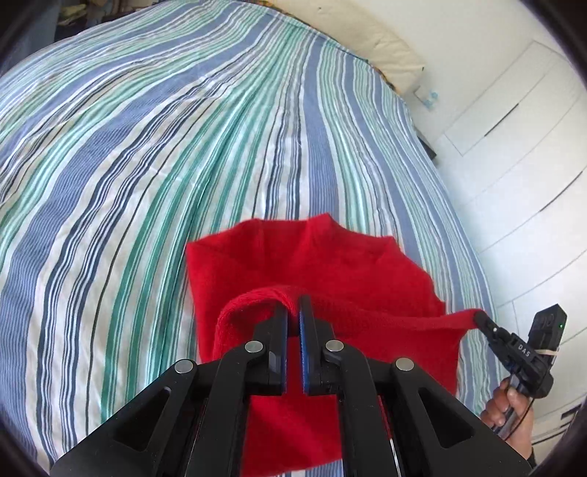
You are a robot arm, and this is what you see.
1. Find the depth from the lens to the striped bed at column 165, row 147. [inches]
~9.3 inches
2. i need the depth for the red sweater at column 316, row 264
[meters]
~0.257 meters
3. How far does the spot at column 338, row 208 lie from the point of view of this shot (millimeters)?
~334 millimeters
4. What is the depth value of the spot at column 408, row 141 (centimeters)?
~92.1 centimeters
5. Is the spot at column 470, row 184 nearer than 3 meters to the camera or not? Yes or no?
yes
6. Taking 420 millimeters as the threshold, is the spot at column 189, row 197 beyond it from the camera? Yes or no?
no
